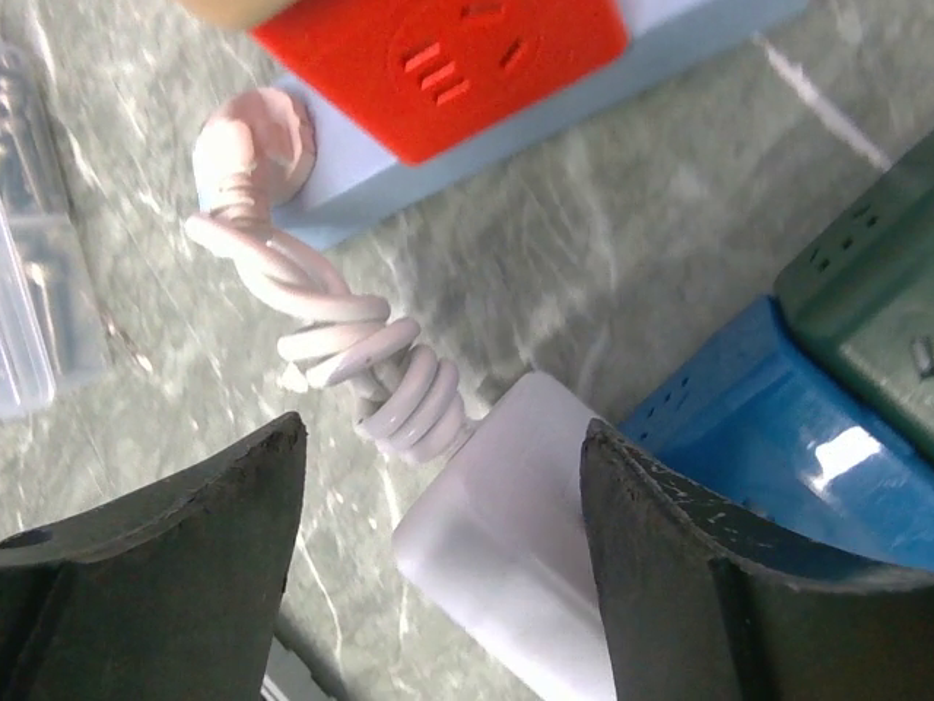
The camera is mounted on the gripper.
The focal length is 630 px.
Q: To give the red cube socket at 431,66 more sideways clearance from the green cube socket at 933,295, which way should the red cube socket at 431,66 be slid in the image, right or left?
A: left
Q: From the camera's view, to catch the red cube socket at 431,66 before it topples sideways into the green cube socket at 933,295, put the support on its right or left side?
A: right
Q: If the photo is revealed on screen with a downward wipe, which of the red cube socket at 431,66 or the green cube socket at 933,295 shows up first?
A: the red cube socket
